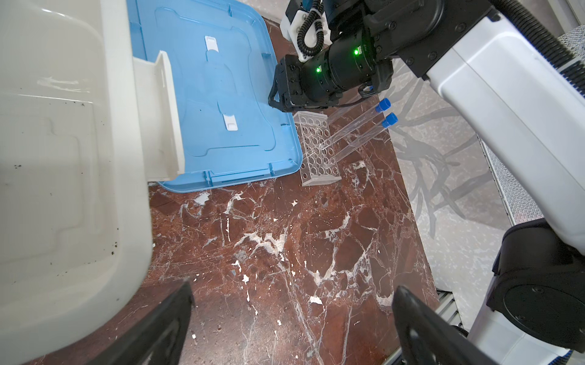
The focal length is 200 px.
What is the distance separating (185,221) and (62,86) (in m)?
0.192

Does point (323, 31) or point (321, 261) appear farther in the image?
point (321, 261)

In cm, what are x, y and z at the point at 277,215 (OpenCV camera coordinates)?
(-2.3, 5.4, 35.0)

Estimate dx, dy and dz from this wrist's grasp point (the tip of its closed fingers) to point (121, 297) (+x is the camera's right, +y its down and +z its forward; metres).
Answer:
(-0.079, 0.000, 0.002)

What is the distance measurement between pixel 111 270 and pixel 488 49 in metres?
0.275

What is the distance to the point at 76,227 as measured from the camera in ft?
0.705

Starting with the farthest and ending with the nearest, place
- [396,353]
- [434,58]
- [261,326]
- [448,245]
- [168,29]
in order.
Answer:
1. [448,245]
2. [396,353]
3. [168,29]
4. [261,326]
5. [434,58]

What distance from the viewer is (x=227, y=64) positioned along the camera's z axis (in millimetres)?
364

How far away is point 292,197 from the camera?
1.234ft

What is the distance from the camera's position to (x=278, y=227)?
1.137 ft

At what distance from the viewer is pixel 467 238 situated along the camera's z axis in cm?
55.8

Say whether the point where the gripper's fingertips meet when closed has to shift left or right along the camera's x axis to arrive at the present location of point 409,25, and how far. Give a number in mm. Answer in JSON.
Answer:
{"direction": "right", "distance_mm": 99}

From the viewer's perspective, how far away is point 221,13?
1.267 feet

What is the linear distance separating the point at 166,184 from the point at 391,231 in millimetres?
494

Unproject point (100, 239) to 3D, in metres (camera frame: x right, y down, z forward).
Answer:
(-0.207, 0.059, 0.222)

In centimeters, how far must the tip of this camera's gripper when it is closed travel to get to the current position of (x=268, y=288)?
24.1

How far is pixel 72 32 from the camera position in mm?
177

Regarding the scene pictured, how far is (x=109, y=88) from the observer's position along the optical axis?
0.380 ft

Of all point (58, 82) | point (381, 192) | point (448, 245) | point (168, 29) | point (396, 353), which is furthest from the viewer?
point (448, 245)

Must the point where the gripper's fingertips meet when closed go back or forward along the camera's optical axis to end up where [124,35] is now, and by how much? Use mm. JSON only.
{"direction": "forward", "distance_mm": 33}

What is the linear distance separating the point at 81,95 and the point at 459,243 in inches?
32.62

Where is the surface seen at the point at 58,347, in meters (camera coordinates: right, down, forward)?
(-0.095, 0.063, 0.083)

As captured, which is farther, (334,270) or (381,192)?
(381,192)

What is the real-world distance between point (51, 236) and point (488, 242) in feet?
2.672

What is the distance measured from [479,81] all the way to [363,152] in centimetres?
37.2

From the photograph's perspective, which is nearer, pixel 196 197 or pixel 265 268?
pixel 196 197

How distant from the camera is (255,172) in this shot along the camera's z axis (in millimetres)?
340
